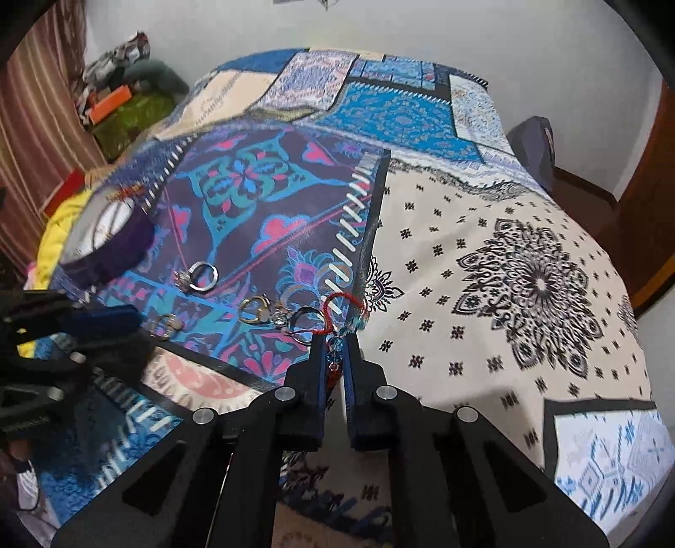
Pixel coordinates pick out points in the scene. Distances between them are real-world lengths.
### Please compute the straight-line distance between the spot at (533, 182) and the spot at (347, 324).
~349 mm

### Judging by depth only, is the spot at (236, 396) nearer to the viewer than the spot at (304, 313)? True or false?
True

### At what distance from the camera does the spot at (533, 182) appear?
~268 mm

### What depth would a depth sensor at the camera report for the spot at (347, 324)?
~144 mm

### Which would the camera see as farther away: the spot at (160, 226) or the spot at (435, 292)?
The spot at (160, 226)

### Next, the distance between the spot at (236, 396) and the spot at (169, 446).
~75 mm

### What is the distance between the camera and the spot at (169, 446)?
~50 mm

